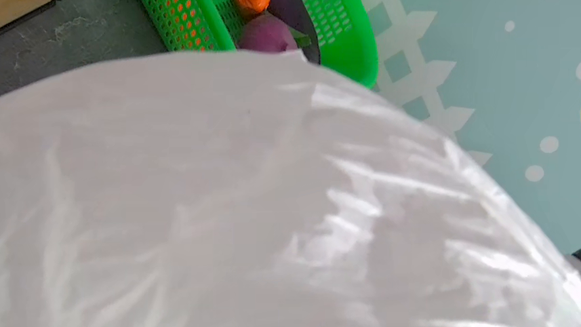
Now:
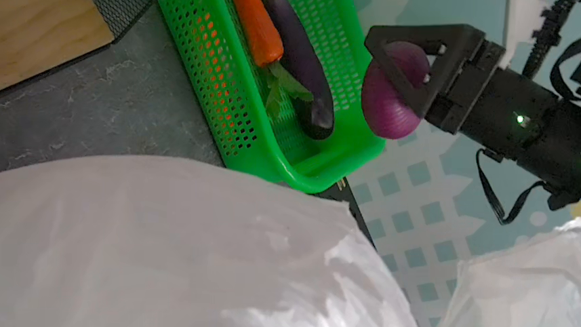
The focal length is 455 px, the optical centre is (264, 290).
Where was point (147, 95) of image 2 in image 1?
[105, 54]
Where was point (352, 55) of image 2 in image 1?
out of view
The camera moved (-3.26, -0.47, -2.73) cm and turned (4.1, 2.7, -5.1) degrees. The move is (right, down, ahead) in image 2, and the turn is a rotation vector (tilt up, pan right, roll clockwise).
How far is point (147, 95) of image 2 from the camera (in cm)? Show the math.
In image 1: (105, 54)
Lens distortion: small, but non-square pixels can throw off triangulation
Depth ≈ 44.6 cm
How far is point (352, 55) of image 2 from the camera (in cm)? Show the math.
In image 1: out of view, so can't triangulate
Depth ≈ 59.1 cm
